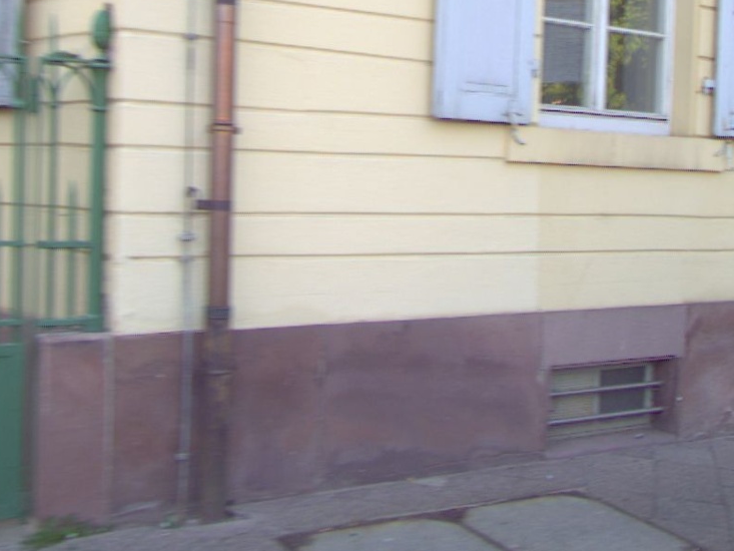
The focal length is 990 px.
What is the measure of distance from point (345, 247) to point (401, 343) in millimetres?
494

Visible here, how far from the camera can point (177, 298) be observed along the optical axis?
3965 mm

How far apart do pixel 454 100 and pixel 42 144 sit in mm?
1828

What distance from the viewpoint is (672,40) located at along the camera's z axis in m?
5.50

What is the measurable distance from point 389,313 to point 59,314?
1.43 meters

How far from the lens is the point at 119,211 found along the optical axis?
150 inches

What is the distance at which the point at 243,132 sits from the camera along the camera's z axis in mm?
4062

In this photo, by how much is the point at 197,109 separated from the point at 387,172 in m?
0.94

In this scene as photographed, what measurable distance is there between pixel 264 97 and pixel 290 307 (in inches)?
34.2

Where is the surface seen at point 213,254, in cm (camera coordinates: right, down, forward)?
(-61, -8, 391)

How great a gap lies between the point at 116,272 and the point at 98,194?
0.30m

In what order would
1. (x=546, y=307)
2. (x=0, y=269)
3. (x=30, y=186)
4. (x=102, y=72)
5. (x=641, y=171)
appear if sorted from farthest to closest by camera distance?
1. (x=641, y=171)
2. (x=546, y=307)
3. (x=0, y=269)
4. (x=30, y=186)
5. (x=102, y=72)

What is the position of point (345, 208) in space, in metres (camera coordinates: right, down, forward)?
(-0.09, -0.28, 4.36)

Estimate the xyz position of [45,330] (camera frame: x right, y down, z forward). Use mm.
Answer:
(-1237, 198, 3796)

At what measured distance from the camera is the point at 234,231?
4077 millimetres

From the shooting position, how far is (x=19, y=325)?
4.12 meters

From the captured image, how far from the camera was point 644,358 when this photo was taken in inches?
217

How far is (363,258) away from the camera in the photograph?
4.41m

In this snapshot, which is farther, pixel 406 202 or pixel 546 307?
pixel 546 307

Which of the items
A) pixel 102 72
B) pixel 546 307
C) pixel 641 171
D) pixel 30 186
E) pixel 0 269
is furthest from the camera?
pixel 641 171

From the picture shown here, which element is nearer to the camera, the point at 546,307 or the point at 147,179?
the point at 147,179

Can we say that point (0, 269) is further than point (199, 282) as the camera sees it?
Yes

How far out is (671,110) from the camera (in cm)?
550
